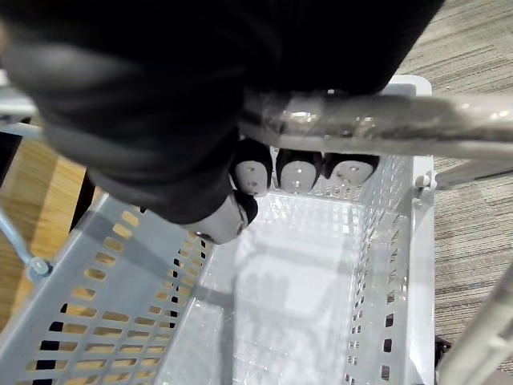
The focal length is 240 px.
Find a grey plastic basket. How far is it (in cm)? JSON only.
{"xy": [319, 297], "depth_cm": 31.7}
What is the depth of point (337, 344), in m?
0.29
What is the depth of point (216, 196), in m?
0.08
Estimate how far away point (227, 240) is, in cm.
11.1
